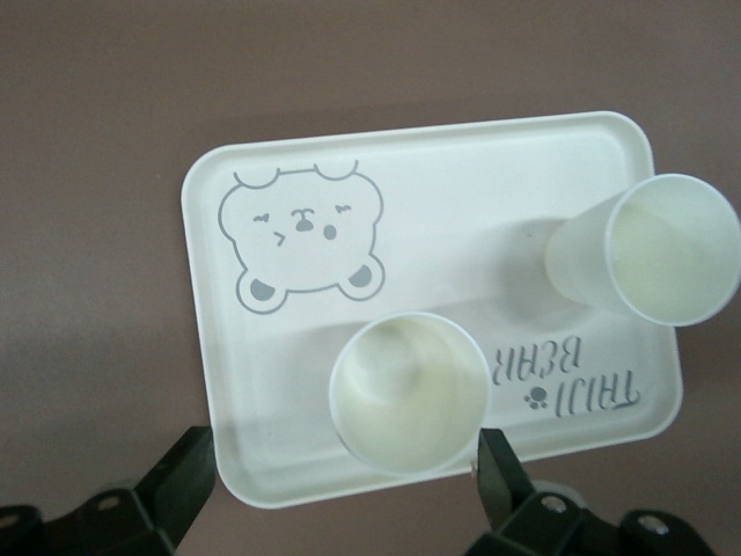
**If the gripper is at the image centre, which way, right or left, must it move in the image to reach the round white cup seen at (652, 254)?
Options: right | left**
right

**After a quarter turn to the right, which edge would the round white cup be closer to, the top or bottom?
Options: bottom | top**
bottom

